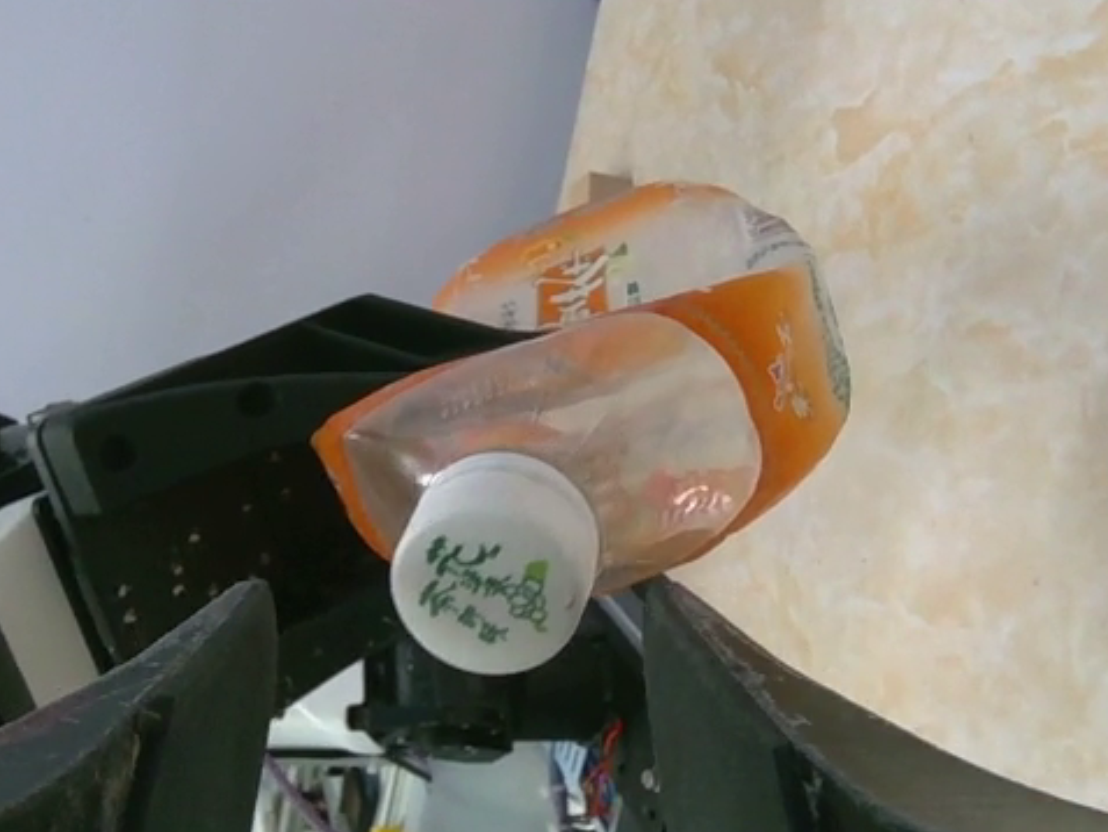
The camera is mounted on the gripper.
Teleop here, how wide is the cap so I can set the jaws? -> 1.1 inches.
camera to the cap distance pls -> 5.7 inches.
